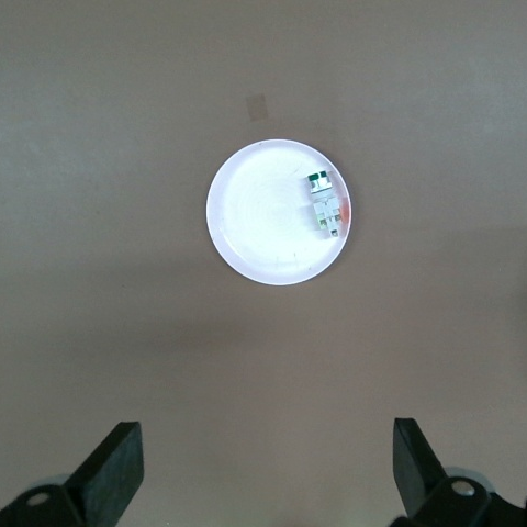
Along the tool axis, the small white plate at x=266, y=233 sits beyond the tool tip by 404 millimetres.
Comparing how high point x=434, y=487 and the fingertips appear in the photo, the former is lower.
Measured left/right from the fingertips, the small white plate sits 32 millimetres to the left.
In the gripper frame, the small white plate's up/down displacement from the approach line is 73 millimetres up.
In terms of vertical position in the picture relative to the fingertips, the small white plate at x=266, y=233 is further up.
